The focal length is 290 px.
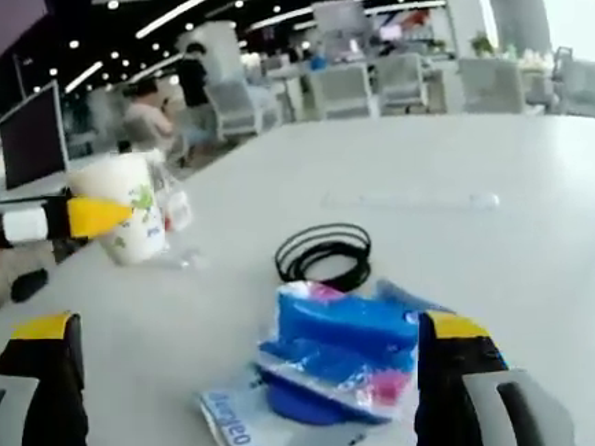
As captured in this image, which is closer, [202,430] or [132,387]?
[202,430]

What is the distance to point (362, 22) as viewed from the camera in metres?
2.627

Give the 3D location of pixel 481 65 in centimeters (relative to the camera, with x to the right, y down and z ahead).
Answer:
(114.4, -86.5, 129.1)

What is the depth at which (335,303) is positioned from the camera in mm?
250

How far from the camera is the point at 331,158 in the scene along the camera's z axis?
0.686m

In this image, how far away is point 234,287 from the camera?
0.352 metres

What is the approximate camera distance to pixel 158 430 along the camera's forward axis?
0.609ft

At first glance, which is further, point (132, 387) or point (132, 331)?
point (132, 331)

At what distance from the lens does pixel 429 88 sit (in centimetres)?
253.1

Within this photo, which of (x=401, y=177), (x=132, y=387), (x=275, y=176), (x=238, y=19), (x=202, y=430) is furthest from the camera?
(x=238, y=19)

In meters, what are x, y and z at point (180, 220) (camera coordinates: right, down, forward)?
(-0.157, -0.002, 0.372)

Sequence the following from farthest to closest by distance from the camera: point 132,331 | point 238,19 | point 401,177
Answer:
point 238,19, point 401,177, point 132,331

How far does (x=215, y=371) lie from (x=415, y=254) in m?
0.258

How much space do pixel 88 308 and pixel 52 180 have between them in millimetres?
365

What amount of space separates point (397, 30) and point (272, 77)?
3.289 metres

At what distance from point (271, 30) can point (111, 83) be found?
3196 mm

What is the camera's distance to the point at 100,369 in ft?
0.795

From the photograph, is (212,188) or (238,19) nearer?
(212,188)

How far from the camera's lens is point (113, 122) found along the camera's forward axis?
4076 millimetres

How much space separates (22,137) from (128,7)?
164.29 inches

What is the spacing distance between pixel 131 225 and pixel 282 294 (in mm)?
139

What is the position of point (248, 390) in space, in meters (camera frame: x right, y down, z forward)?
(-0.035, 0.143, 0.216)

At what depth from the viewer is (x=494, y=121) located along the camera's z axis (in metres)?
0.699
